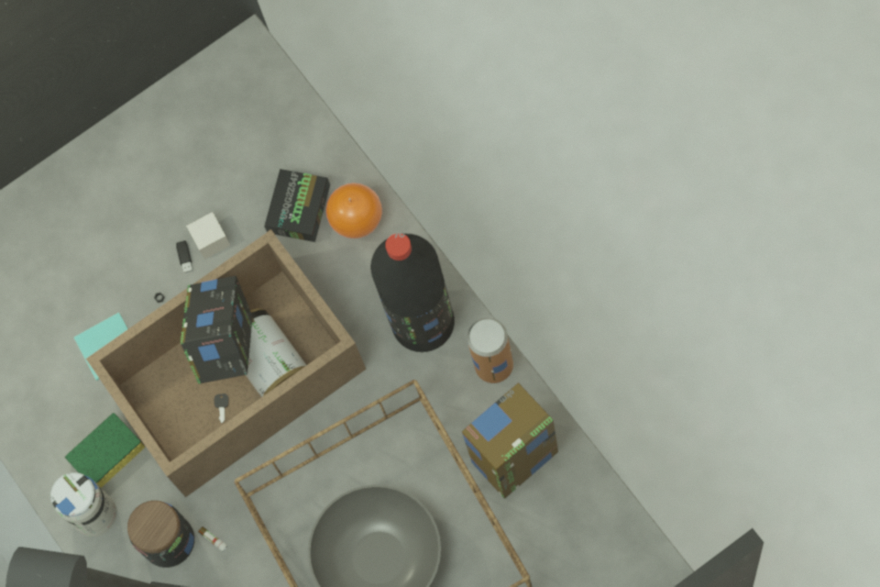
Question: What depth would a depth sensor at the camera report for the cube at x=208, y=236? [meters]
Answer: 2.96m

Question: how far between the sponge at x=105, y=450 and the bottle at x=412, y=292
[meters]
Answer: 0.50m

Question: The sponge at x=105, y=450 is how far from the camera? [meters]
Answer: 2.88m

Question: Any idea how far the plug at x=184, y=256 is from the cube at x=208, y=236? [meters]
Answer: 0.05m

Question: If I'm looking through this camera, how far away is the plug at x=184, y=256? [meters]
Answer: 2.98m

